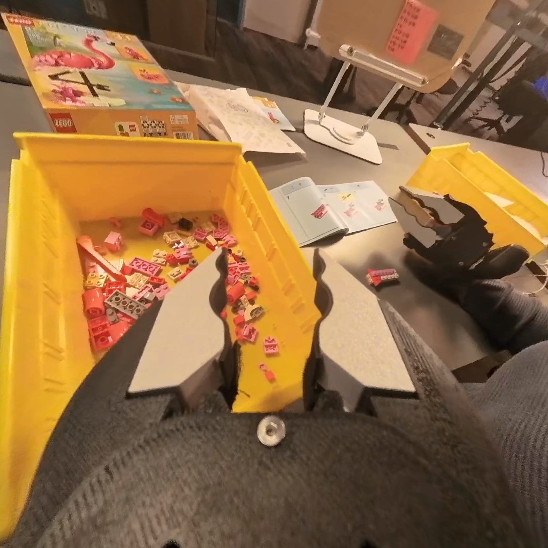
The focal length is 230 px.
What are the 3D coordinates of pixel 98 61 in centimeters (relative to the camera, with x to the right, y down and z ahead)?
(-27.2, -32.8, 35.6)

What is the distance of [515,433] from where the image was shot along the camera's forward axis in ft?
0.647

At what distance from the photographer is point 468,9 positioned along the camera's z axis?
456mm

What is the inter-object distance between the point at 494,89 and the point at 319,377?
5648mm

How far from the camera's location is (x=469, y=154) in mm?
594

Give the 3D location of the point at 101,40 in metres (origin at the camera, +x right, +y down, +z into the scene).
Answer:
(-0.297, -0.403, 0.396)

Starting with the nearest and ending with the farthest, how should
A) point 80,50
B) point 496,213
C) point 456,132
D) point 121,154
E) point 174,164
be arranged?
point 121,154 < point 174,164 < point 80,50 < point 496,213 < point 456,132

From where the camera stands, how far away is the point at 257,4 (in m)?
2.901

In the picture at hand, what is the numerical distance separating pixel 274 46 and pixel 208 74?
1.624 meters

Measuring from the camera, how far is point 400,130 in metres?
0.794

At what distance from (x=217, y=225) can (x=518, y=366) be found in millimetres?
403

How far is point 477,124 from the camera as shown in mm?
3713

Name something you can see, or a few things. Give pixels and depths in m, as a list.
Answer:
- small pink brick assembly [382, 275]: 0.375 m
- grey table [356, 166]: 0.569 m

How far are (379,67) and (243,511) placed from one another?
68.8 centimetres

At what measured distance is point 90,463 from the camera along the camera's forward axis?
0.048 m

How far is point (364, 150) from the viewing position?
62.1cm

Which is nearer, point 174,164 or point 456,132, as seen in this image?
point 174,164

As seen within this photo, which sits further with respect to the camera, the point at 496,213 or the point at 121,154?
the point at 496,213
